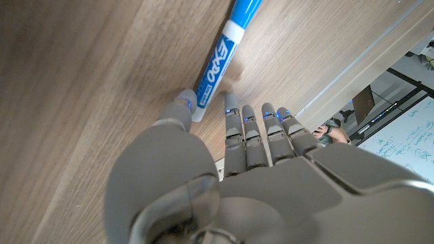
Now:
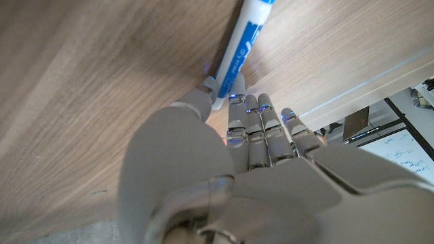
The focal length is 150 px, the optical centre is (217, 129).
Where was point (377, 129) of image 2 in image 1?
[395, 104]
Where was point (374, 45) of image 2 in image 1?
[335, 38]
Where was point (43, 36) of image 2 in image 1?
[78, 112]
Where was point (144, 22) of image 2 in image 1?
[141, 83]
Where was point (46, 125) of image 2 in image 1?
[82, 177]
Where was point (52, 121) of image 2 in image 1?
[87, 172]
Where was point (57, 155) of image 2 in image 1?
[92, 201]
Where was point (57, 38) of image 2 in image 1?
[87, 111]
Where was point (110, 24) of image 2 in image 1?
[119, 92]
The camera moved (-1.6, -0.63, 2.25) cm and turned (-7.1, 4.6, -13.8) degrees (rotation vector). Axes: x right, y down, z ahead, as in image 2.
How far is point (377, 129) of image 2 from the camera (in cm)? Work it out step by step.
In image 1: (395, 104)
Lens distortion: small
Corrected for the turn = (395, 104) rotated by (7.1, -4.6, 13.8) degrees = (373, 127)
Shift in x = 373 - 377 = -4 px, too small to triangulate
Depth ≈ 168.1 cm
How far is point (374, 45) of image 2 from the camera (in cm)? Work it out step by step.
In image 1: (335, 38)
Lens distortion: small, but non-square pixels can throw off triangulation
Depth ≈ 16.3 cm
